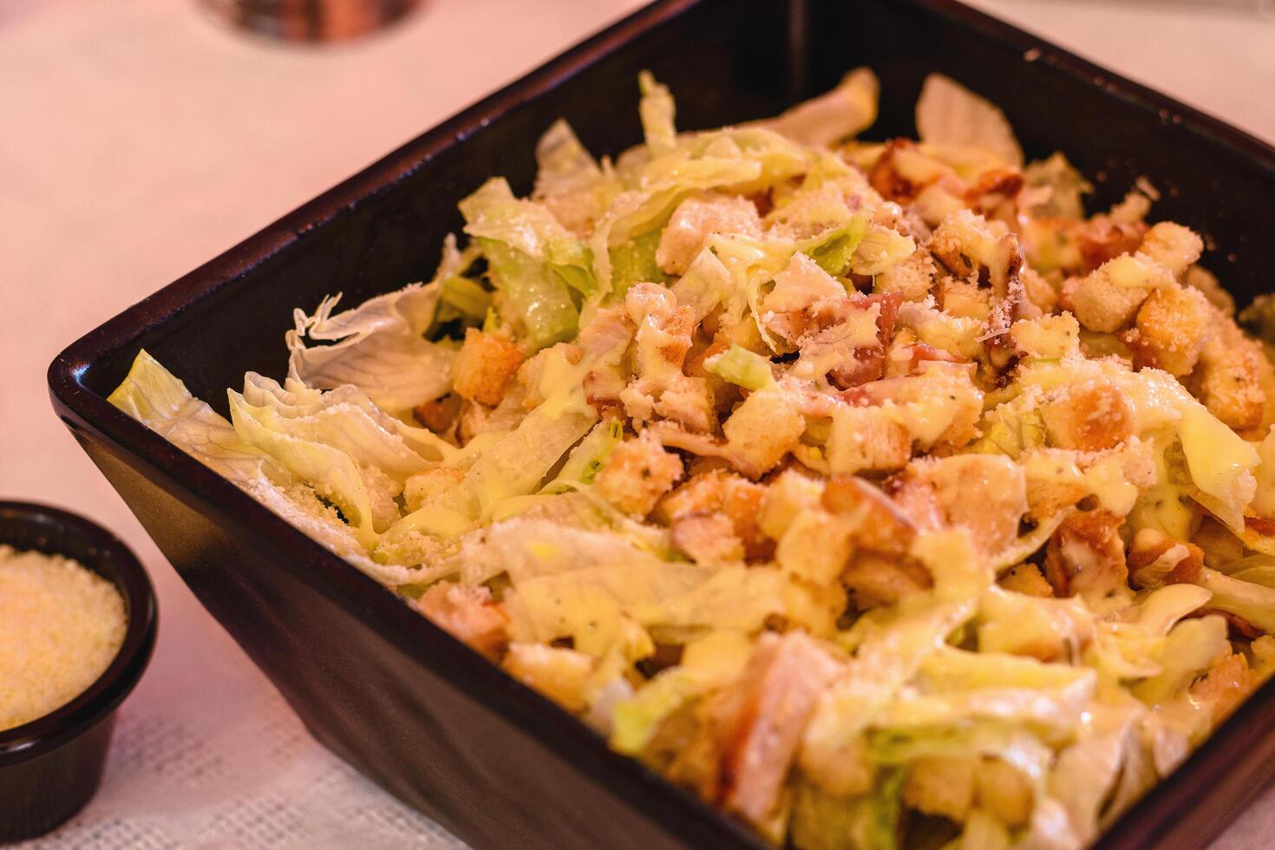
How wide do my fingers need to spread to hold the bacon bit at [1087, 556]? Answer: 0.017 meters.
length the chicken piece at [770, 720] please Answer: 0.034 meters.
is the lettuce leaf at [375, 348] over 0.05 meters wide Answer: No.
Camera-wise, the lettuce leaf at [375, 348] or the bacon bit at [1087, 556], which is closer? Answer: The bacon bit.
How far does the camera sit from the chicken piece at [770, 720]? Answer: 0.371 meters.
